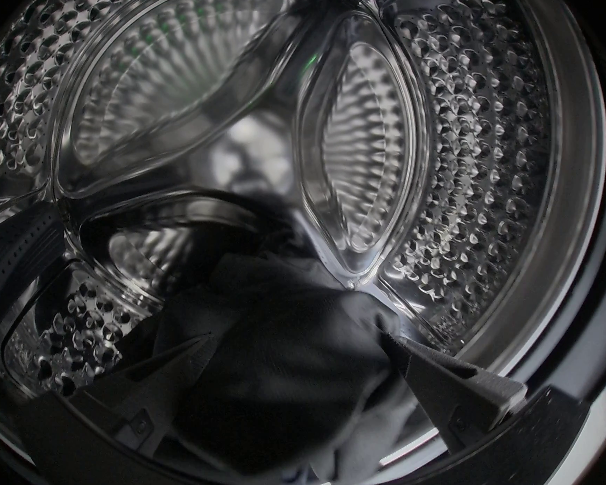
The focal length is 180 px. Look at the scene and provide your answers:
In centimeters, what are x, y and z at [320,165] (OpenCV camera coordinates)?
(1.9, -8.4, 19.0)

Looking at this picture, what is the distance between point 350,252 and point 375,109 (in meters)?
0.218

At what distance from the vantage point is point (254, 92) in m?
0.127

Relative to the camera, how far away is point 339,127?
0.632 feet

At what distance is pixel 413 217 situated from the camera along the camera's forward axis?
27.6 centimetres

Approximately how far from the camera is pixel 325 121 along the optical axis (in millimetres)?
169

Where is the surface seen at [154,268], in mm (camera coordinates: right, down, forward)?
(-201, 34, 198)

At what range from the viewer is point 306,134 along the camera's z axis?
16.5 centimetres

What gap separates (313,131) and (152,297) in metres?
0.308

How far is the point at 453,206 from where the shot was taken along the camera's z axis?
21.2 centimetres

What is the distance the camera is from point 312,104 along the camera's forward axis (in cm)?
15.3

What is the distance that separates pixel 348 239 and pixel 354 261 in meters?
0.043

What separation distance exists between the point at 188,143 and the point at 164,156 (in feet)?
0.089

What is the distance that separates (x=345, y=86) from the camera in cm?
17.2

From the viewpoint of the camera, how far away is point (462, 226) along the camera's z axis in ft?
0.651

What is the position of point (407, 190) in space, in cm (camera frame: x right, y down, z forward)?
(17.5, -8.8, 27.4)
